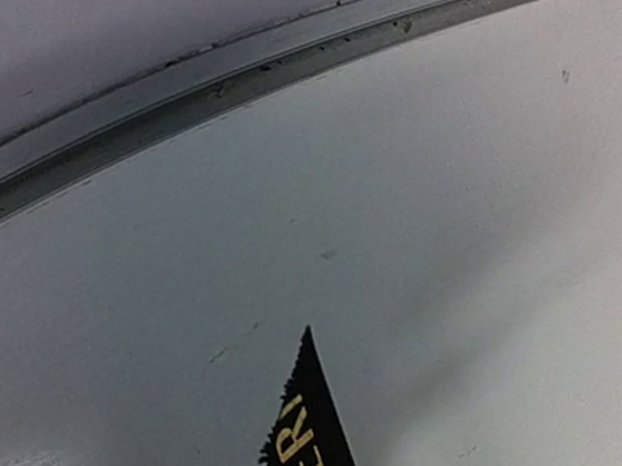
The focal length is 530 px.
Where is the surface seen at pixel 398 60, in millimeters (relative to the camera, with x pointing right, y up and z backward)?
(28, 53, -157)

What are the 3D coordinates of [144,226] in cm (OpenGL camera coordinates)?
(-4.2, 0.2, -12.9)

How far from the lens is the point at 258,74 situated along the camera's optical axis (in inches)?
6.00

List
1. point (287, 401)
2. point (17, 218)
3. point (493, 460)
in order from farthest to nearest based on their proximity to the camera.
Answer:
point (493, 460)
point (287, 401)
point (17, 218)

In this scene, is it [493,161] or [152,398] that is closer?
[152,398]

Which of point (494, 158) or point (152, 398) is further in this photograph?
point (494, 158)

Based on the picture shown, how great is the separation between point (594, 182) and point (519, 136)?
0.042 m

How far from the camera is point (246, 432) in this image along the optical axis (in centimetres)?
13.5

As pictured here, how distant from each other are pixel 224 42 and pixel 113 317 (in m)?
0.086

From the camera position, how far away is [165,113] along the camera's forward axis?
14.3 centimetres

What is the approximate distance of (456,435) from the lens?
0.514 ft

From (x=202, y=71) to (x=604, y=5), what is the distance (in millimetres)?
177

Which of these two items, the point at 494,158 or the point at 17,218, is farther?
the point at 494,158

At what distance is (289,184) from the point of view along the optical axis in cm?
14.3

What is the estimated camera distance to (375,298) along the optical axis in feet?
0.490

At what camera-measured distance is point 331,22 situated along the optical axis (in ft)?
0.529

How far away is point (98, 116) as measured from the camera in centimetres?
13.7

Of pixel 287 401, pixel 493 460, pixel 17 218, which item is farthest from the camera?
pixel 493 460

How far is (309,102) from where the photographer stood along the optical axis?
146 mm

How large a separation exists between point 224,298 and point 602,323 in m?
0.145

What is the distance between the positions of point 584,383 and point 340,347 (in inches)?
4.11

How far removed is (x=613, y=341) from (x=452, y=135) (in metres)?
0.107

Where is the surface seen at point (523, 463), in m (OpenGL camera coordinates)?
(0.078, -0.082, -0.166)
